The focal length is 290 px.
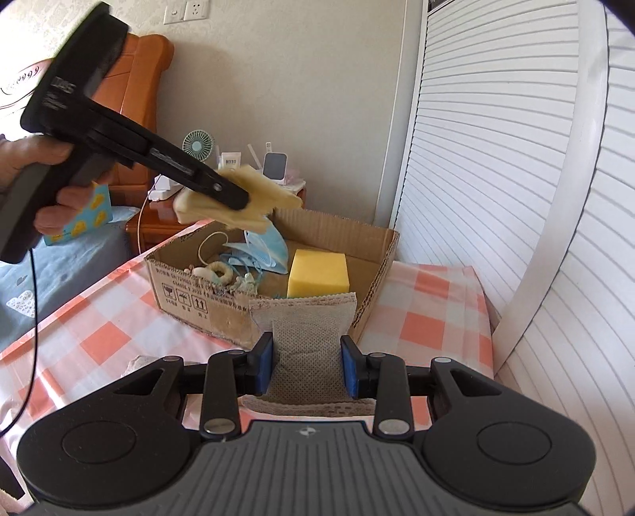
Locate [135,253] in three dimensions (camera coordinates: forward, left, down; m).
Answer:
(0.723, 0.476, -0.056)

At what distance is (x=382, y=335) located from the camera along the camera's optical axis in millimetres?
345

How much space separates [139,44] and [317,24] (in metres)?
0.603

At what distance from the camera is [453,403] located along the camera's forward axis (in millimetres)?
62

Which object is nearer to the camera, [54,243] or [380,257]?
[380,257]

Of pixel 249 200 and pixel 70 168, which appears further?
pixel 249 200

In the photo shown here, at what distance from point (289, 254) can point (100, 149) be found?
362mm

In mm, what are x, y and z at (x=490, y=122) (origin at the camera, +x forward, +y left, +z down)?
(425, -339, -282)

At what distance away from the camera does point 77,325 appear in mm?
303

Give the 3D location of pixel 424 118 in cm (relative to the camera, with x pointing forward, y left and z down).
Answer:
(75.3, -34.8, -46.3)

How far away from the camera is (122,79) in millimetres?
683

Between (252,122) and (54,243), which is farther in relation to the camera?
(252,122)

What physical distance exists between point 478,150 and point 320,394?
56.9 centimetres

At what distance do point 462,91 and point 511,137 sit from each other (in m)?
0.241

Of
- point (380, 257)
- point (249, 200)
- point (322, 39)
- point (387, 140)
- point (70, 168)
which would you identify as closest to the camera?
point (70, 168)

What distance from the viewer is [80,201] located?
144mm

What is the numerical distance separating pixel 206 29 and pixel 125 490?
1149mm

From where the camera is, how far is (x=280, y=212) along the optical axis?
49.5cm

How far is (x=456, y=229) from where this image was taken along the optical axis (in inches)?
22.79

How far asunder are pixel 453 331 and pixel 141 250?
74.6 centimetres

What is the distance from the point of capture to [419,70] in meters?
0.742

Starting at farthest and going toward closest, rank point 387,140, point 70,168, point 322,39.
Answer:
1. point 387,140
2. point 322,39
3. point 70,168

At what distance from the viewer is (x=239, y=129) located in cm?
92.7
